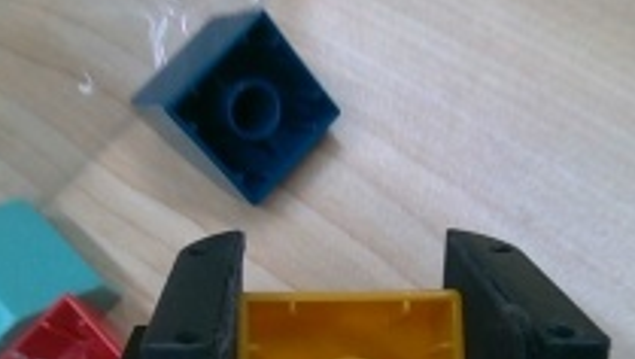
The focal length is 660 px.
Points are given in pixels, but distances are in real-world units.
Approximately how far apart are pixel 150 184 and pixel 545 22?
109 millimetres

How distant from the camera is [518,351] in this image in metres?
0.076

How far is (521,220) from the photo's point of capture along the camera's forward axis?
0.156 m

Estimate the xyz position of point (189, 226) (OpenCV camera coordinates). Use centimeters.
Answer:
(-3.2, 1.2, 16.2)

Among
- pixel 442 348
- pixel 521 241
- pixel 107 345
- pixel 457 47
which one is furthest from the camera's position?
pixel 457 47

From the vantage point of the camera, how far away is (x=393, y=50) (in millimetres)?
176

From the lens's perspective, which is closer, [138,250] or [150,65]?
[138,250]

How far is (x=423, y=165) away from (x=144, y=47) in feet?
0.273

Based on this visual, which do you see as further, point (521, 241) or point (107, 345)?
point (521, 241)

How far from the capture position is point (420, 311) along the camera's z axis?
9.1 cm

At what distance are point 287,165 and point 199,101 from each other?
1.00 inches

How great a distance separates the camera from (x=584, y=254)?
151 millimetres

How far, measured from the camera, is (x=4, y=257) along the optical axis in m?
0.137

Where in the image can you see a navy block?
[244,104]

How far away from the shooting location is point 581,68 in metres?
0.170

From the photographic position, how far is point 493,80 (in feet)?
0.560

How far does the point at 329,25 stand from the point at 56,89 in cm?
7.6

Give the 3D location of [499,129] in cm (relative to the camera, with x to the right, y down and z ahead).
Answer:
(4.4, -1.2, 16.5)
